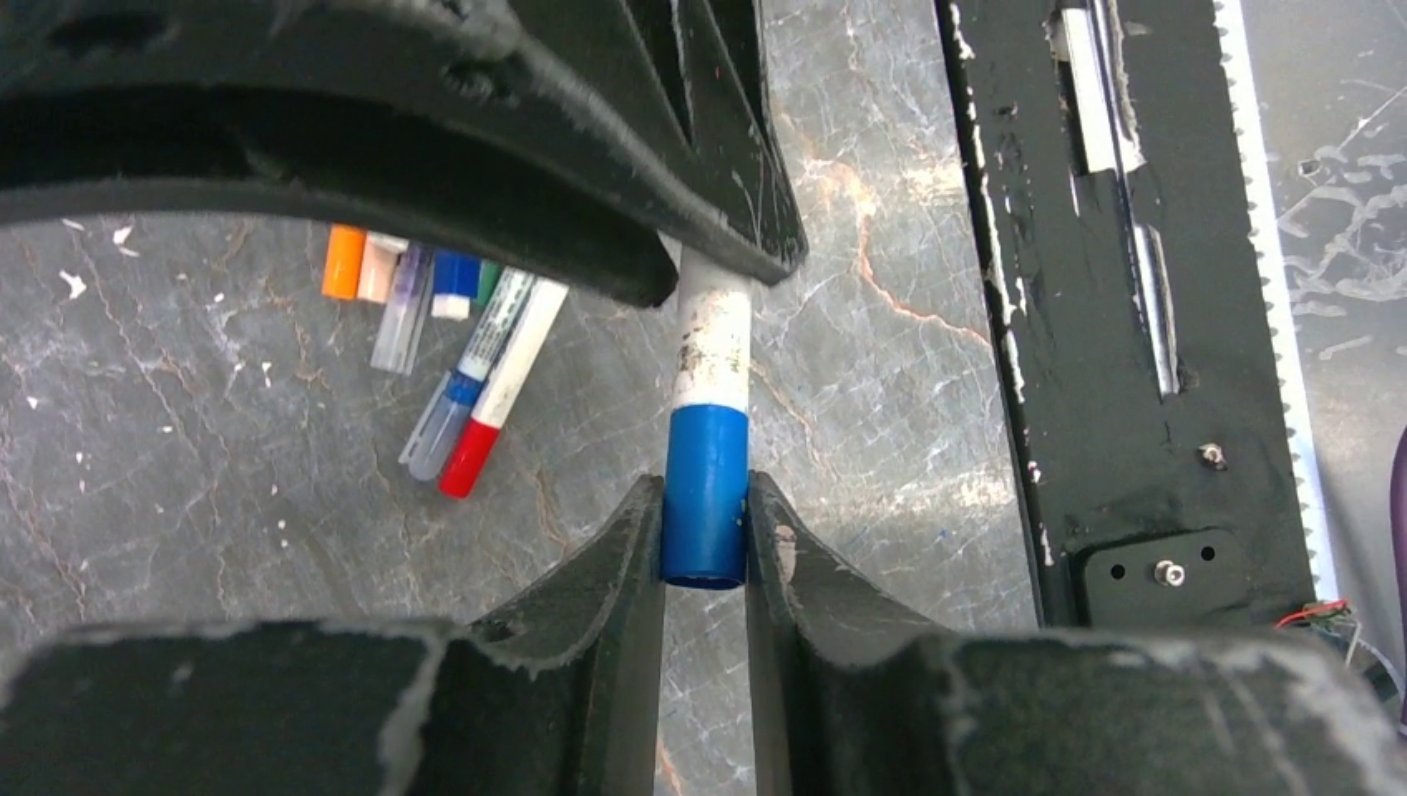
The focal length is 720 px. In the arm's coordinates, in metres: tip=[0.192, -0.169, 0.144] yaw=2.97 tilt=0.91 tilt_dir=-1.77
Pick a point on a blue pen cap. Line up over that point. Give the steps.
Blue pen cap: pixel (704, 483)
Where the gripper would land: (705, 489)
Gap right in the image ≈ -0.001 m
Gap up in the image ≈ 0.004 m
Image right, in the arm's axes = (cos(yaw), sin(yaw)) = (cos(2.97), sin(2.97)) = (-0.985, 0.171)
Image up, in the arm's axes = (-sin(yaw), cos(yaw)) = (-0.171, -0.985)
Move = gap right × image right + gap up × image up = -0.001 × (-0.985, 0.171) + 0.004 × (-0.171, -0.985) = (0.000, -0.004) m
Goal = tip + move = (0.192, -0.169) + (0.000, -0.004) = (0.192, -0.173) m
Distance to move = √(0.000² + (-0.004)²) = 0.004 m
Lined up already (within 0.02 m)? 0.004 < 0.02, so yes
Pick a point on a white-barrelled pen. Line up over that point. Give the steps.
White-barrelled pen: pixel (714, 340)
Where the gripper would land: (705, 489)
Gap right in the image ≈ 0.001 m
Gap up in the image ≈ 0.030 m
Image right, in the arm's axes = (cos(yaw), sin(yaw)) = (cos(2.97), sin(2.97)) = (-0.985, 0.171)
Image up, in the arm's axes = (-sin(yaw), cos(yaw)) = (-0.171, -0.985)
Move = gap right × image right + gap up × image up = 0.001 × (-0.985, 0.171) + 0.030 × (-0.171, -0.985) = (-0.006, -0.029) m
Goal = tip + move = (0.192, -0.169) + (-0.006, -0.029) = (0.186, -0.198) m
Distance to move = √((-0.006)² + (-0.029)²) = 0.030 m
Lined up already (within 0.02 m)? 0.030 ≥ 0.02, so no
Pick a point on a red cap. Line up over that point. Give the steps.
Red cap: pixel (472, 456)
Where the gripper would land: (705, 489)
Gap right in the image ≈ -0.085 m
Gap up in the image ≈ 0.001 m
Image right, in the arm's axes = (cos(yaw), sin(yaw)) = (cos(2.97), sin(2.97)) = (-0.985, 0.171)
Image up, in the arm's axes = (-sin(yaw), cos(yaw)) = (-0.171, -0.985)
Move = gap right × image right + gap up × image up = -0.085 × (-0.985, 0.171) + 0.001 × (-0.171, -0.985) = (0.084, -0.016) m
Goal = tip + move = (0.192, -0.169) + (0.084, -0.016) = (0.276, -0.185) m
Distance to move = √(0.084² + (-0.016)²) = 0.086 m
Lined up already (within 0.02 m)? 0.086 ≥ 0.02, so no
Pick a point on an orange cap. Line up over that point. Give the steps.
Orange cap: pixel (340, 262)
Where the gripper would land: (705, 489)
Gap right in the image ≈ -0.133 m
Gap up in the image ≈ 0.074 m
Image right, in the arm's axes = (cos(yaw), sin(yaw)) = (cos(2.97), sin(2.97)) = (-0.985, 0.171)
Image up, in the arm's axes = (-sin(yaw), cos(yaw)) = (-0.171, -0.985)
Move = gap right × image right + gap up × image up = -0.133 × (-0.985, 0.171) + 0.074 × (-0.171, -0.985) = (0.118, -0.096) m
Goal = tip + move = (0.192, -0.169) + (0.118, -0.096) = (0.310, -0.265) m
Distance to move = √(0.118² + (-0.096)²) = 0.152 m
Lined up already (within 0.02 m)? 0.152 ≥ 0.02, so no
